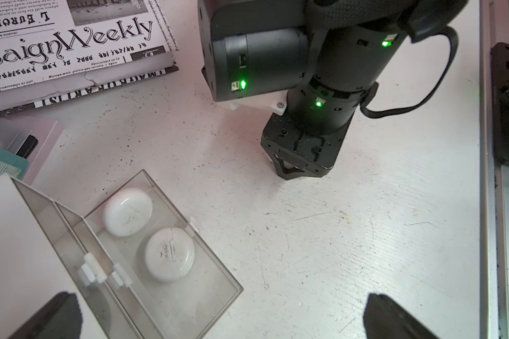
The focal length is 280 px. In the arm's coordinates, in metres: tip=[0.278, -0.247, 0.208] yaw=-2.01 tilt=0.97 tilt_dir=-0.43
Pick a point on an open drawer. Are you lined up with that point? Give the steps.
Open drawer: pixel (197, 313)
Going straight down, the gripper lands at: (237, 313)
Error right in the image ~ -0.040 m
Error up in the image ~ 0.000 m
Image right, in the arm's axes = (cos(yaw), sin(yaw)) = (cos(-2.01), sin(-2.01)) = (-0.425, -0.905)
Image up, in the arm's axes = (-sin(yaw), cos(yaw)) = (0.905, -0.425)
Move = error right * image right + error up * image up = -0.040 * (-0.425, -0.905) + 0.000 * (0.905, -0.425) = (0.017, 0.036) m
New position = tip + move = (0.278, -0.247) + (0.017, 0.036) = (0.295, -0.211) m
Distance to move = sqrt(0.017**2 + 0.036**2) = 0.040 m
Lined up (within 0.02 m)? 0.040 >= 0.02, so no
